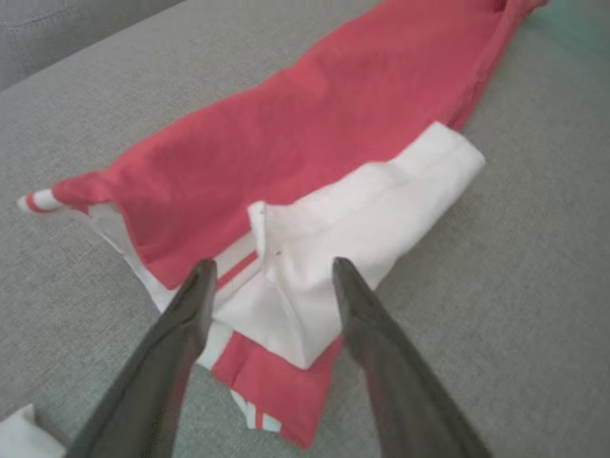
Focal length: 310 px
From the camera, the spot at pixel <543, 286> is more distant than the spot at pixel <148, 251> by 69 mm.
The direct distance between the spot at pixel <257, 21> and the garment located at <298, 127> works out to 155 mm.
From the camera, the spot at pixel <257, 21> is more distant than the garment located at <298, 127> by 93 mm.
For the spot at pixel <307, 391> versus the spot at pixel <584, 69>, the deeper object is the spot at pixel <584, 69>.
Between the spot at pixel <366, 229> and the spot at pixel <584, 69>, the distance is 305 mm.
Taking depth into account, the spot at pixel <543, 286> and the spot at pixel <562, 142> are 120 mm apart.
